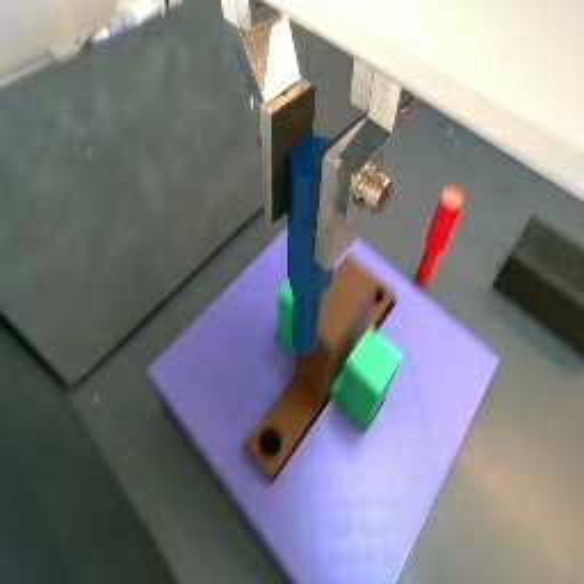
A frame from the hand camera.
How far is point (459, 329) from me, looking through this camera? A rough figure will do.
around 34 centimeters
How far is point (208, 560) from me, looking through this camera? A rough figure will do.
around 30 centimeters
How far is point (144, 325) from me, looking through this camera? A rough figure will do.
around 40 centimeters
